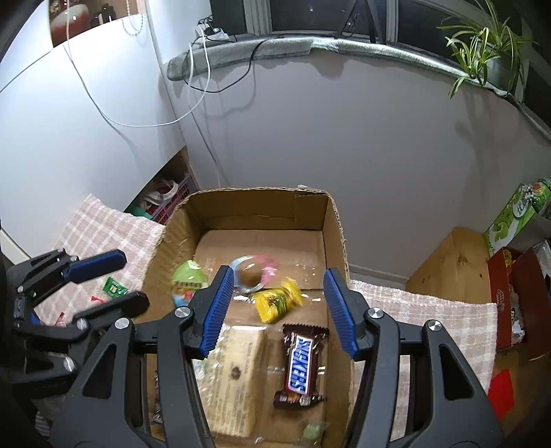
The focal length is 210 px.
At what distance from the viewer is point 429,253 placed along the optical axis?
2.090ft

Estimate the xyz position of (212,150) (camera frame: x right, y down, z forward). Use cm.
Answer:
(-21.4, -22.5, 65.8)

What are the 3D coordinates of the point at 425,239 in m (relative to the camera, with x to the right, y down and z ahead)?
(0.511, 0.074, 0.598)

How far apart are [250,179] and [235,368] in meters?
0.620

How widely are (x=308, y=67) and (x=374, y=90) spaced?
149 mm

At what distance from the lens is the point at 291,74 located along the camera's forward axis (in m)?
0.393

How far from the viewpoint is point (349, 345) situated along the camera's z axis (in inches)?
2.69

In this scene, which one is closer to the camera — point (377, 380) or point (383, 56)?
point (377, 380)

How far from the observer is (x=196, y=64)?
418 mm

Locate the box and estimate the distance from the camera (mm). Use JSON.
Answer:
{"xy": [335, 220], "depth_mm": 188}

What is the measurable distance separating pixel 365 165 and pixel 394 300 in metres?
0.398

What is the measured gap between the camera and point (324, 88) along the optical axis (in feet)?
1.294

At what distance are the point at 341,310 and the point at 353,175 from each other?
51.2 centimetres

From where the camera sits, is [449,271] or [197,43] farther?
[449,271]

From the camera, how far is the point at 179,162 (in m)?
0.740

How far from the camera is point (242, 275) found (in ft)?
0.658

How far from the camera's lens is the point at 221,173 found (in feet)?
2.403

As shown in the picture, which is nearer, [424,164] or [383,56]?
[383,56]
